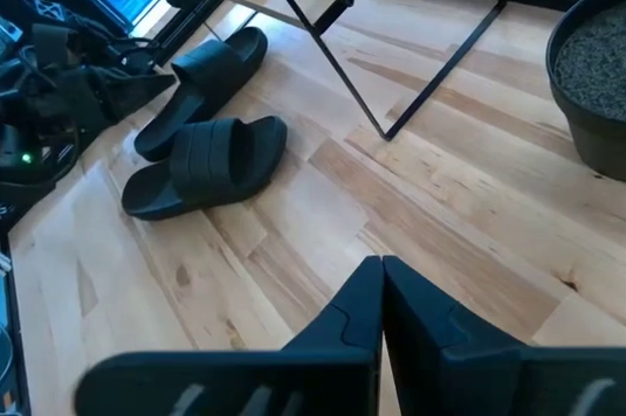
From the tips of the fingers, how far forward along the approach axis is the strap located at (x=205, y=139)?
Estimated 34.4 cm.

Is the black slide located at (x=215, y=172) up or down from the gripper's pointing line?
It's down in the gripper's frame.

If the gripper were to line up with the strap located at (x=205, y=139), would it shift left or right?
For the strap located at (x=205, y=139), it's left.

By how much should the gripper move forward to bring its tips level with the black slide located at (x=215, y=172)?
Still 31.9 cm.

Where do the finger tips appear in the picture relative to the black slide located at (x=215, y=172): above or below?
In the picture, the finger tips are below the black slide located at (x=215, y=172).

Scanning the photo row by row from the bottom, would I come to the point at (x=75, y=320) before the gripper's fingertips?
Yes.

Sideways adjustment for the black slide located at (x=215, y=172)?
16.4 cm left, more or less.

